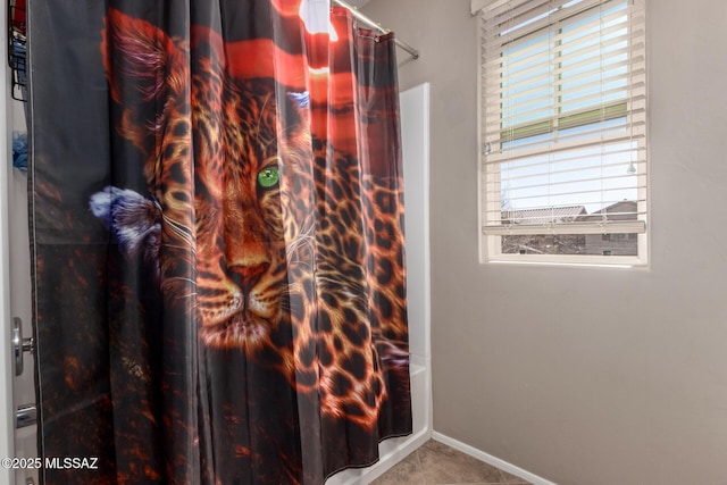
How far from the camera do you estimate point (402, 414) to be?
1512mm

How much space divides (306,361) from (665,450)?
1.20 meters

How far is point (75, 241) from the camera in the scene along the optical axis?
2.60 feet

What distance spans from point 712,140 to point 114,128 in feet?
5.46

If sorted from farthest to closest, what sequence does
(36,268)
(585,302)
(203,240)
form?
(585,302), (203,240), (36,268)

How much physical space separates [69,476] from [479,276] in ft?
4.78

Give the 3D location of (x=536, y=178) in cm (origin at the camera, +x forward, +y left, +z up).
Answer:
(142, -71, 26)

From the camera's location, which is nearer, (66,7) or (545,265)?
(66,7)

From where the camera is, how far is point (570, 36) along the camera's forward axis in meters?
1.32

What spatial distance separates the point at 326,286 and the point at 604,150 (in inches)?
44.4

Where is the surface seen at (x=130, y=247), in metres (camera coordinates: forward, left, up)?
(0.85, 0.57, -0.01)

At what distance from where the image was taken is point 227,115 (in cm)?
104

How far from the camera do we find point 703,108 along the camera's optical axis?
105 centimetres

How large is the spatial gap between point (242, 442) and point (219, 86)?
1030 millimetres

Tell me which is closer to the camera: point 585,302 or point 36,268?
point 36,268

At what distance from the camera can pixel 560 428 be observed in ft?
4.38

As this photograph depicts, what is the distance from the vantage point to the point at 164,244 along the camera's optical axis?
850mm

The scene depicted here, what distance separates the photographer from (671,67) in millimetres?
1098

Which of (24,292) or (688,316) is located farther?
(688,316)

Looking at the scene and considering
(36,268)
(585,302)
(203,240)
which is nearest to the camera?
(36,268)

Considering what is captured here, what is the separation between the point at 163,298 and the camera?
0.85m

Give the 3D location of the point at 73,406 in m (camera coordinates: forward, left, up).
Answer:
(0.79, 0.66, -0.37)

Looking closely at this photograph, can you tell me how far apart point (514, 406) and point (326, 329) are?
872 millimetres
